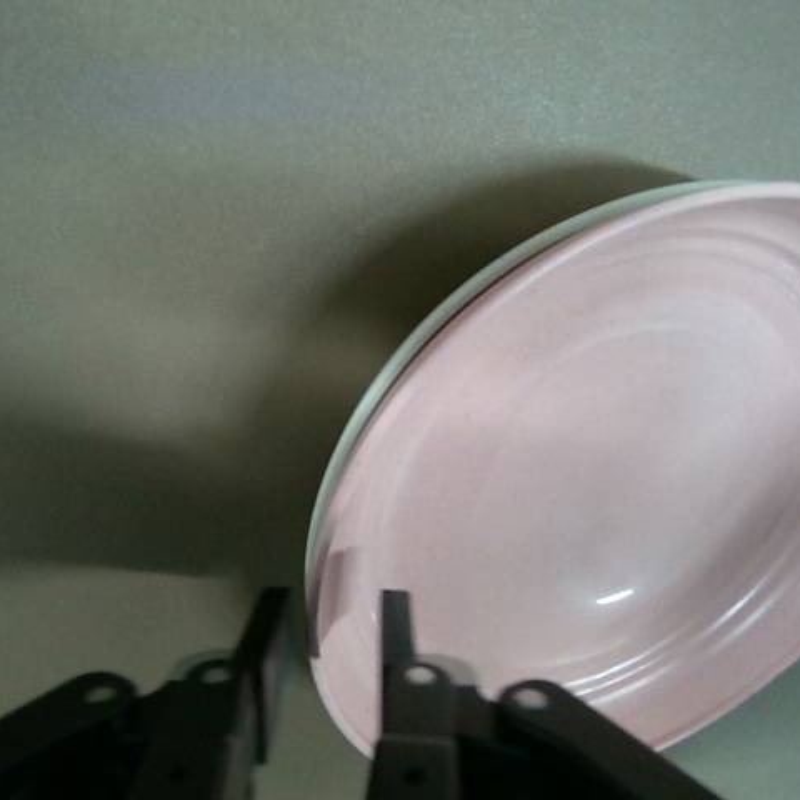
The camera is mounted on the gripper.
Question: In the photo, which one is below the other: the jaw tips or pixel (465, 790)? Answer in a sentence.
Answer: Pixel (465, 790) appears below the jaw tips in the photo.

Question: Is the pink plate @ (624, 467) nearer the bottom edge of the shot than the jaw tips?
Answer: No.

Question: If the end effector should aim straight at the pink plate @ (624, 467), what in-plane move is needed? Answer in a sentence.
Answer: In the plane at right angles to the fingers, the tool must move to align with the pink plate by 8.1 cm to the right and 4.3 cm up.

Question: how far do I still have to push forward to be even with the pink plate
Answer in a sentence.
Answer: Projected onto the approach axis, the distance from the fingertips to the pink plate comes to 2.3 cm.

